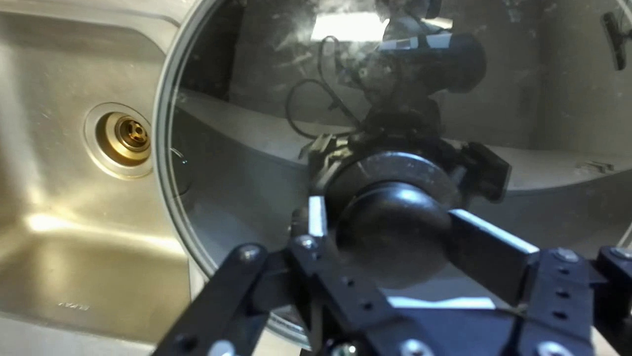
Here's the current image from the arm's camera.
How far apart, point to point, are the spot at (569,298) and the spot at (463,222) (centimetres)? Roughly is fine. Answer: roughly 6 cm
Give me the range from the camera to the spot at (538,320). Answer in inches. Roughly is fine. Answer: roughly 3 in
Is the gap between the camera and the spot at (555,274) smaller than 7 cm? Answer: no
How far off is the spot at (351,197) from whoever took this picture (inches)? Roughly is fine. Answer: roughly 7 in
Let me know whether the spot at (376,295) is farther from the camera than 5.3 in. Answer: no
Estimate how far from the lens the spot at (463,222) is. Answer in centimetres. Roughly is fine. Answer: roughly 15 cm
